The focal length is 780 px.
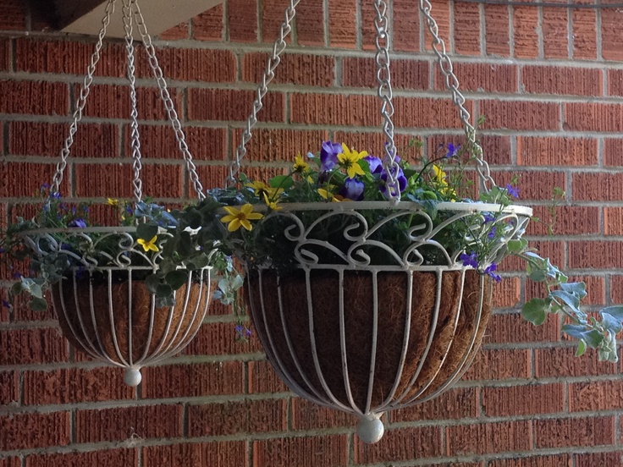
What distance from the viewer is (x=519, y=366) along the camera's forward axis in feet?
6.22

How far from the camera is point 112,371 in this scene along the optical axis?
1.70 m

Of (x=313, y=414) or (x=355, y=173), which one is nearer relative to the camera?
(x=355, y=173)

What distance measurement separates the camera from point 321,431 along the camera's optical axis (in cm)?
179

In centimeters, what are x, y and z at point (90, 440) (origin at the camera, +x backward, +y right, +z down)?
(-168, -47, 44)

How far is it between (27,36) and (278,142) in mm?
582

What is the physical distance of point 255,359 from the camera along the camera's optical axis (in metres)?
1.77

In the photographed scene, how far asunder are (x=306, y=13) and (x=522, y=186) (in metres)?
0.67

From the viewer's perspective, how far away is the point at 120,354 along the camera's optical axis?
1.25 metres

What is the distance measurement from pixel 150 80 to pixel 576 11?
1072 millimetres

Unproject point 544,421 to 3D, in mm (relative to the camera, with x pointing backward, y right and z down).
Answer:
(-1913, 570, 461)

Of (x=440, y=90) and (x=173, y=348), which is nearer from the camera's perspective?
(x=173, y=348)

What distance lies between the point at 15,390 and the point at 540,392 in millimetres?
1212

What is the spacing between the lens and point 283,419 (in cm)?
177

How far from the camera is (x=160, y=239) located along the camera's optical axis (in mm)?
1201

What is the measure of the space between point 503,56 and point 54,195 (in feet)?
3.76

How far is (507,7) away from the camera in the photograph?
1.94 m

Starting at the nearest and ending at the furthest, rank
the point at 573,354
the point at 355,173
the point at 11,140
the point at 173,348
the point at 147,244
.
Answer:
the point at 355,173 < the point at 147,244 < the point at 173,348 < the point at 11,140 < the point at 573,354

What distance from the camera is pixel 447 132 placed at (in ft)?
6.17

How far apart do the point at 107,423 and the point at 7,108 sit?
2.31ft

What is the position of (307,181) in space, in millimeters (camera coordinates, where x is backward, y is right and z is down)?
(-899, -4, -60)

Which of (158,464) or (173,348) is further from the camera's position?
(158,464)

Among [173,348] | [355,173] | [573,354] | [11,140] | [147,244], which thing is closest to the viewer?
[355,173]
